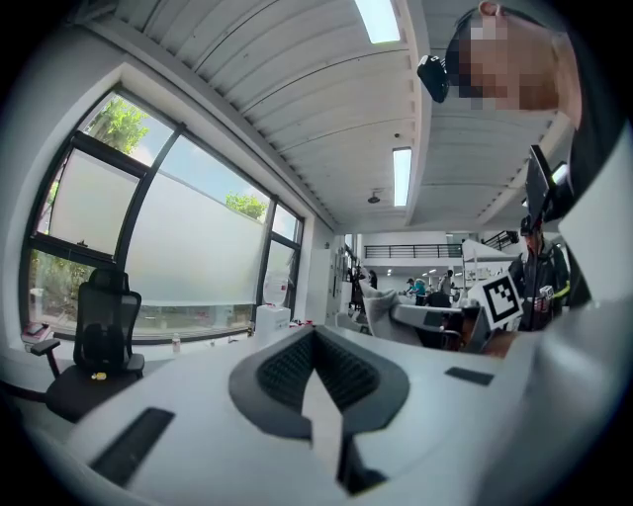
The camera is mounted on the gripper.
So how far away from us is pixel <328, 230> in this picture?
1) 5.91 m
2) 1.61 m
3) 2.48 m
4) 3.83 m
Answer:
4
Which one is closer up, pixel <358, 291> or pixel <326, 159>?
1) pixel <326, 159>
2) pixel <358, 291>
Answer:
1
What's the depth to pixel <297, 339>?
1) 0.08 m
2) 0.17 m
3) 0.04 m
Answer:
1
